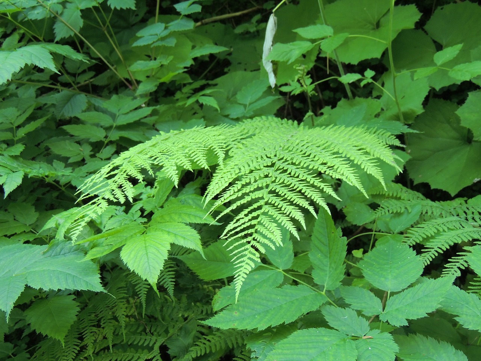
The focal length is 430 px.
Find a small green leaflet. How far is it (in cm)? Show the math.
Location: (268, 308)
Edge pixels: (204, 322), (323, 295)
Size in the image = √((323 − 204)² + (322 − 295)²) = 122 px
Actual size ≈ 10.0 cm
Depth = focal length × actual size ÷ size in the image = 430 × 10.0 ÷ 122 = 35.2 cm
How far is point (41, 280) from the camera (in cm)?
38.0
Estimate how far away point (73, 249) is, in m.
0.422
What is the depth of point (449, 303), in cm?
34.9
